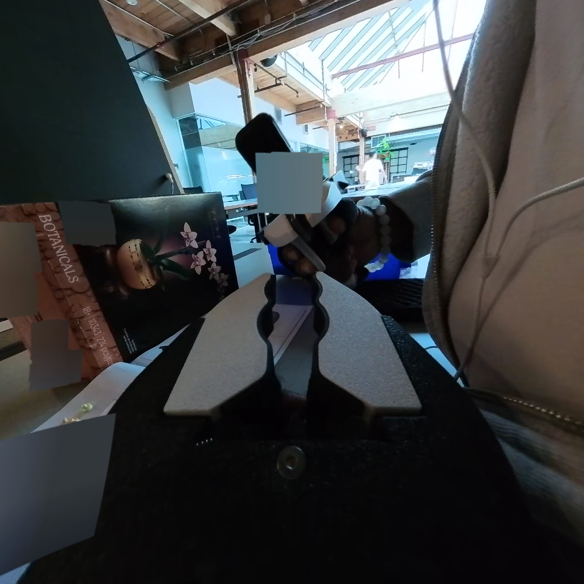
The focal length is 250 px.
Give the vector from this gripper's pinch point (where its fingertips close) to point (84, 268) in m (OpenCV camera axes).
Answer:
(-0.217, -0.016, 0.111)

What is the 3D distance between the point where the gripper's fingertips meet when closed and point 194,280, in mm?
287

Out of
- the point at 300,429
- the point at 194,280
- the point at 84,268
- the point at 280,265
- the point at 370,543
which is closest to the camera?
the point at 370,543

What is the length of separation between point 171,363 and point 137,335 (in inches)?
11.24

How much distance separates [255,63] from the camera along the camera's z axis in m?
3.965

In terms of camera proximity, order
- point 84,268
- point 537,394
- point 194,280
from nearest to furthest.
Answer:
point 537,394
point 84,268
point 194,280

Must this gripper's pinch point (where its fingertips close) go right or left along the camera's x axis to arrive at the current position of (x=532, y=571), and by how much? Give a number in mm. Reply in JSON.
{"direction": "right", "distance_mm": 39}

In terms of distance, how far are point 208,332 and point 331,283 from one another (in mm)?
58

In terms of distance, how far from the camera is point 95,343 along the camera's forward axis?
10.64 inches

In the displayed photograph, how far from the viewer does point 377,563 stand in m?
0.038

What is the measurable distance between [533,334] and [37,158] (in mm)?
518

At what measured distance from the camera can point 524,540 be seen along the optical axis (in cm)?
4.3

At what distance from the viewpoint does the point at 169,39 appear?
11.552ft

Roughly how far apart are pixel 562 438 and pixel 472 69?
187 mm

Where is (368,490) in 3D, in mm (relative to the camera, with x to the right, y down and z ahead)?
(14, 37, 46)

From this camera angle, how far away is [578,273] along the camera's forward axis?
3.93 inches

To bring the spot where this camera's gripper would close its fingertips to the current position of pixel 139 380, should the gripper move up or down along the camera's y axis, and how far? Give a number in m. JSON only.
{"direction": "down", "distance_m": 0.034}

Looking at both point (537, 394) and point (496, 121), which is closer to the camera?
point (537, 394)

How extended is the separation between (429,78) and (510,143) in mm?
6677

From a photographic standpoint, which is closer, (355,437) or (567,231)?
(355,437)

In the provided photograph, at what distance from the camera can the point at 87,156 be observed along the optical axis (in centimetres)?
36.1

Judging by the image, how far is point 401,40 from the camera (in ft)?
14.430

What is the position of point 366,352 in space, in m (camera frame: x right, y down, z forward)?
(0.024, 0.020, 0.079)

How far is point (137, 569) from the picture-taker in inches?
1.49

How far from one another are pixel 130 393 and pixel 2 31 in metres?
0.527

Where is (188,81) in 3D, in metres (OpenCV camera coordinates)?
(-1.743, -3.545, 4.123)

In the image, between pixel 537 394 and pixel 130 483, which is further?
pixel 537 394
